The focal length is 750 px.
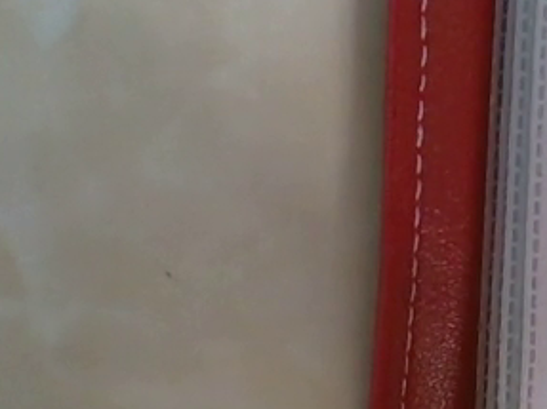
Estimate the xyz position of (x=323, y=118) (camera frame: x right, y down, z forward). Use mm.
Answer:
(6, -10, 88)

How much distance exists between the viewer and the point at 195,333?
8.7cm

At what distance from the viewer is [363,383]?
0.09 meters

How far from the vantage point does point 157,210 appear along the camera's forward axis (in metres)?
0.09

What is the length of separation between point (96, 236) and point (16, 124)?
1.4 cm

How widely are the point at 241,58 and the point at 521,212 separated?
0.04 metres

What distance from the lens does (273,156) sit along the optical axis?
0.09 metres

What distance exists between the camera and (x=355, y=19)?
0.09 m

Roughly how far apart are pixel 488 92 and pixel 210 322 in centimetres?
4.3

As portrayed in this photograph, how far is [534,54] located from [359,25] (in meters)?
0.02

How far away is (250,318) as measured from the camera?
8.8cm

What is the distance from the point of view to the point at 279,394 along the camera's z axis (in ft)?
0.29

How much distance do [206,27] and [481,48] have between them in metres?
0.03

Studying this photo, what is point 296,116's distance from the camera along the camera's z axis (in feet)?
0.29

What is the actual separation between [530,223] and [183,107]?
0.04 metres

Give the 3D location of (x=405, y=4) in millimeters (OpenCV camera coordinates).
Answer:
(15, -23, 87)

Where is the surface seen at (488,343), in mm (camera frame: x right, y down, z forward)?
(27, 17, 90)

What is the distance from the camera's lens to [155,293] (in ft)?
0.28
